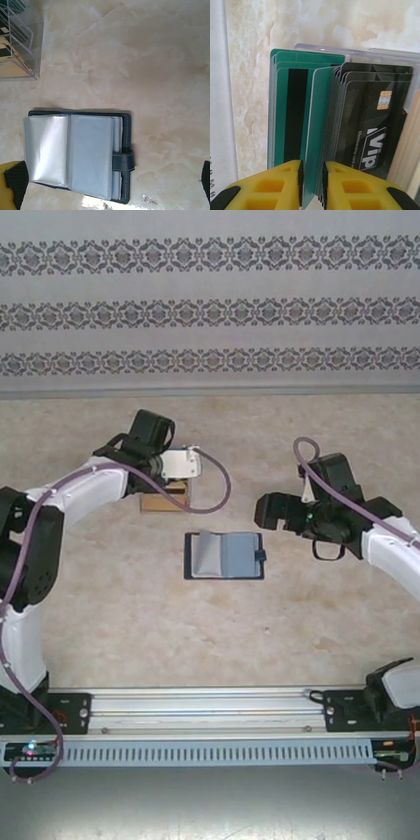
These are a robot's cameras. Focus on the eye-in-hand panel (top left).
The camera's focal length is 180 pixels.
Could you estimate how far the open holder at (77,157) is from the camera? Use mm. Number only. 227
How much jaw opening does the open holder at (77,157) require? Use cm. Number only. 10.2
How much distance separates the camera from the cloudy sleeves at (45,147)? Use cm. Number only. 24.4
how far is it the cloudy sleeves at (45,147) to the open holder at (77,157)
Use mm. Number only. 51
